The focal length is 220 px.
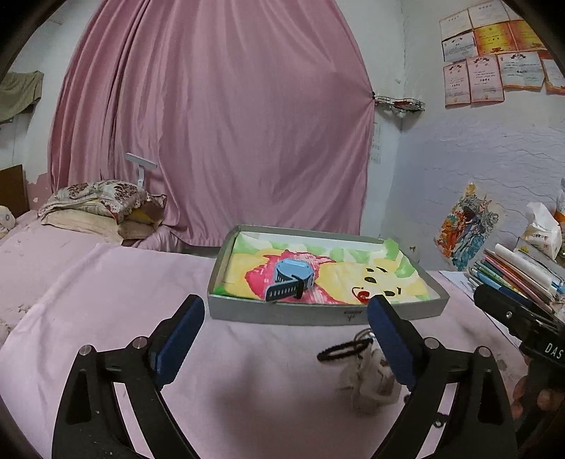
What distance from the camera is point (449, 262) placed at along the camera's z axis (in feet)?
2.61

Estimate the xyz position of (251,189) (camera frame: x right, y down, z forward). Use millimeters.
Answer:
(-193, -287, 1251)

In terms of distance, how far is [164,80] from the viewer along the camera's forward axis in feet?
2.85

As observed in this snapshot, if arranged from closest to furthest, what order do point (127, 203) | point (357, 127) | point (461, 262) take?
point (461, 262) < point (127, 203) < point (357, 127)

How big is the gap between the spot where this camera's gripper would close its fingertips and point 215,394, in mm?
113

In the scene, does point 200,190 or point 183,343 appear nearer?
point 183,343

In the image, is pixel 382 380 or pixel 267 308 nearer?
pixel 382 380

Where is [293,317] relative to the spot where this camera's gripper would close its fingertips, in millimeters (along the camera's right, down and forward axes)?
(11, 55, 102)

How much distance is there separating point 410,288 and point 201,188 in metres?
1.19

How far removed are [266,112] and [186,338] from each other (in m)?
1.24

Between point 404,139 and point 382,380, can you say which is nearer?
point 382,380

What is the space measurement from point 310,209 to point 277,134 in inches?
19.52

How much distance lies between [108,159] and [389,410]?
1.61m

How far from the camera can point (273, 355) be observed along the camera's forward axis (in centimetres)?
19.6

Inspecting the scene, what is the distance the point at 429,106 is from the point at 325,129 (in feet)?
2.21

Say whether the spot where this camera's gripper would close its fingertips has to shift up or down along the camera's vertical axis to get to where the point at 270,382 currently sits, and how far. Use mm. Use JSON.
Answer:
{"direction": "down", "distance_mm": 95}

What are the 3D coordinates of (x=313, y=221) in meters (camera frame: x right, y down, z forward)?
(0.182, -0.102, 1.333)

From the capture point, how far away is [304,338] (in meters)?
0.22

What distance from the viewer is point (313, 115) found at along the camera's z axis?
1098 millimetres

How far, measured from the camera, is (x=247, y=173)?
121.3cm

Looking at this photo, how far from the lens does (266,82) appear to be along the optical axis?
3.252 ft

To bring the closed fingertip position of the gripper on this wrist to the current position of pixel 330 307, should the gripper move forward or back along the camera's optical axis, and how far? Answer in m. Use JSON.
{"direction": "forward", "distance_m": 0.097}

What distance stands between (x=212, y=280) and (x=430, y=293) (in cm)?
34.8

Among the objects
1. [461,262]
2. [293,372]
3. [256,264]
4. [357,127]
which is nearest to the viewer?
[293,372]

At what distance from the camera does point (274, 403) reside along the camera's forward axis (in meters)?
0.14

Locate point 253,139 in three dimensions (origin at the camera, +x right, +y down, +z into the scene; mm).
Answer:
(-174, -559, 1137)

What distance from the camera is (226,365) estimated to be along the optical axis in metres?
0.17
